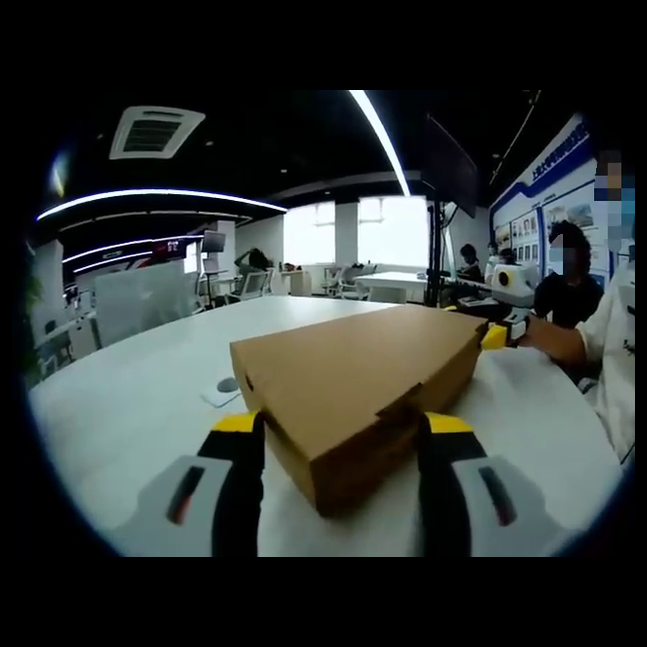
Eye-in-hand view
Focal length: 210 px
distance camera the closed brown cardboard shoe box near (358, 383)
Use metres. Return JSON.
{"answer_m": 0.11}
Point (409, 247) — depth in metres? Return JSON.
{"answer_m": 4.31}
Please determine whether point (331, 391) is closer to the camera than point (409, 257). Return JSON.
{"answer": true}
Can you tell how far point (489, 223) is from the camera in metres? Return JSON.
{"answer_m": 3.30}
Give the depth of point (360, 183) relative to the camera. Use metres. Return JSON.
{"answer_m": 3.97}
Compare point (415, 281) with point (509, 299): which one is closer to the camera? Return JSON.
{"answer": "point (509, 299)"}
